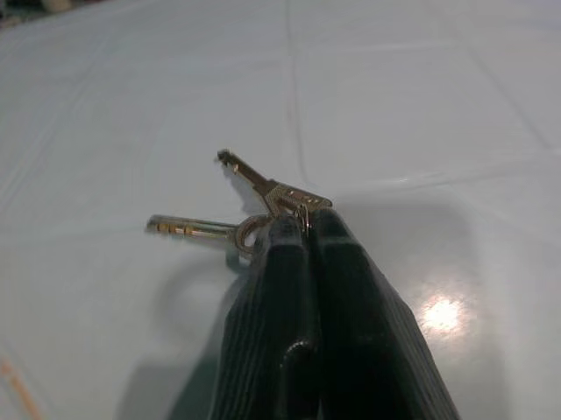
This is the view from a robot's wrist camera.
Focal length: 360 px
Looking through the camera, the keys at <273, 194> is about 137 mm away.
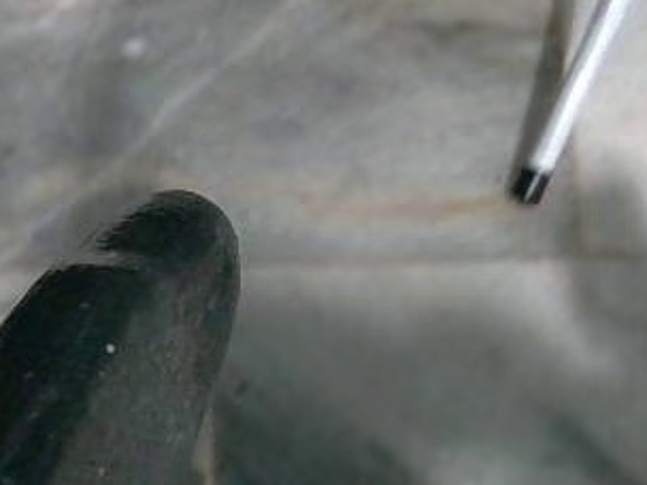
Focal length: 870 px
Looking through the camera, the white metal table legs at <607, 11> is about 719 mm away.
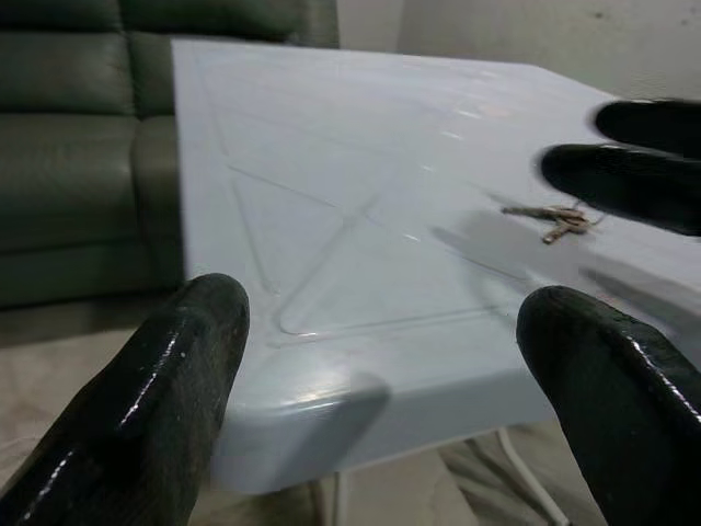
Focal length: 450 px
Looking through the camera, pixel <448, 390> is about 180 mm away.
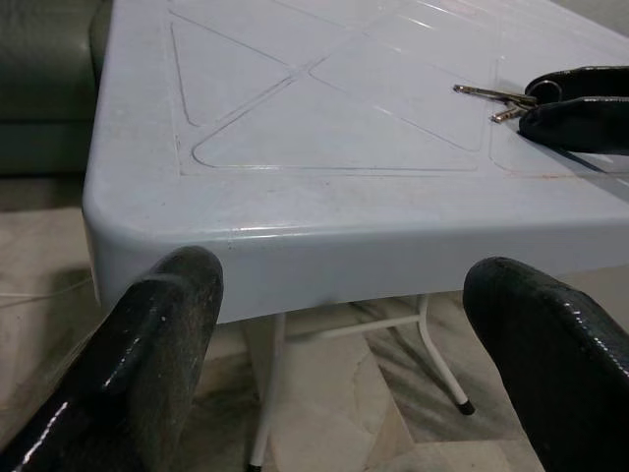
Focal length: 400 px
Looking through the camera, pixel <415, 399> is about 941 mm away.
